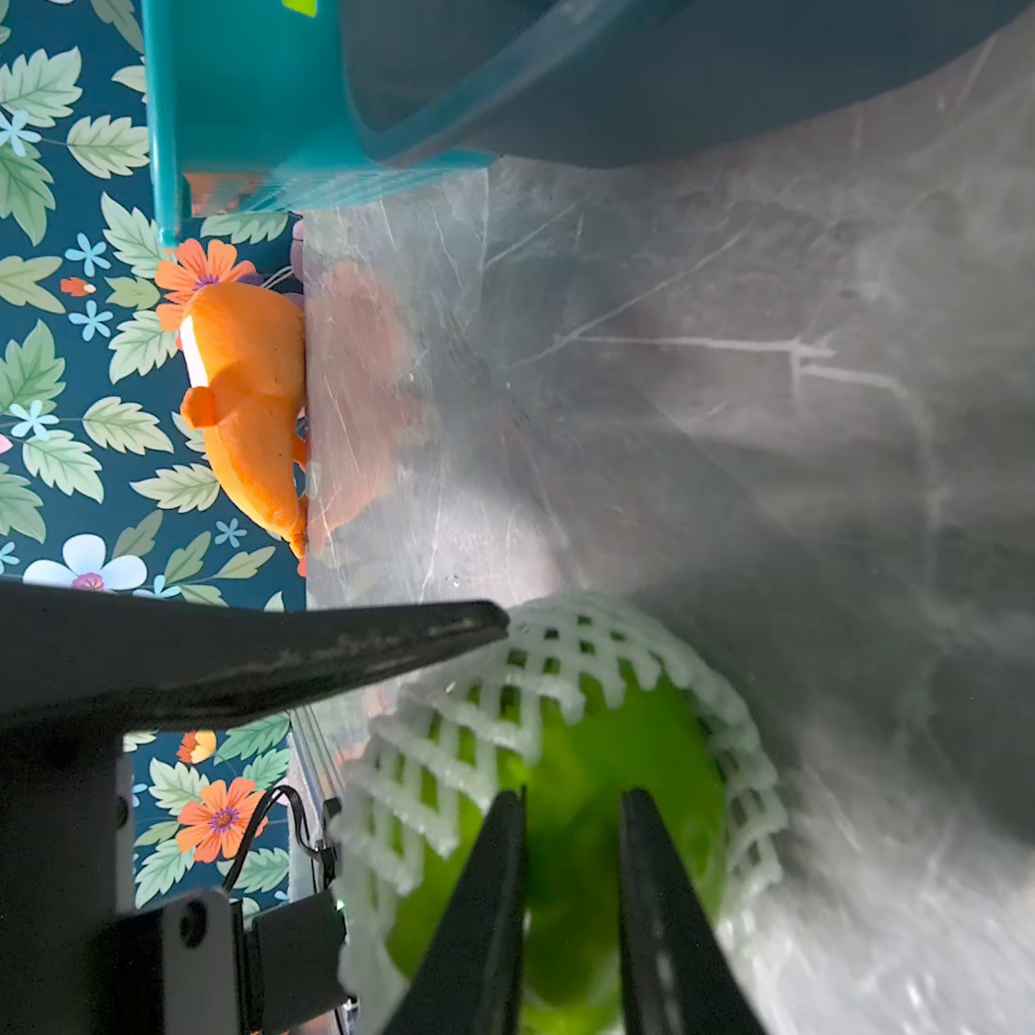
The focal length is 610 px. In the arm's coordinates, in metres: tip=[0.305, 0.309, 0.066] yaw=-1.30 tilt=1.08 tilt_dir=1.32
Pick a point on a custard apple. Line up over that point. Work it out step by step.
Custard apple: at (600, 764)
Where the gripper would land: (560, 823)
Error right in the picture ≈ 0.000 m
Error up in the picture ≈ 0.007 m
Picture right, in the arm's axes = (cos(yaw), sin(yaw)) = (cos(-1.30), sin(-1.30)) = (0.267, -0.964)
Picture up, in the arm's axes = (-sin(yaw), cos(yaw)) = (0.964, 0.267)
Move = error right × picture right + error up × picture up = 0.000 × (0.267, -0.964) + 0.007 × (0.964, 0.267) = (0.007, 0.002) m
Goal = tip + move = (0.305, 0.309) + (0.007, 0.002) = (0.312, 0.311) m
Length of the move = √(0.007² + 0.002²) = 0.007 m
Lined up before the move (within 0.02 m)? 0.007 < 0.02, so yes
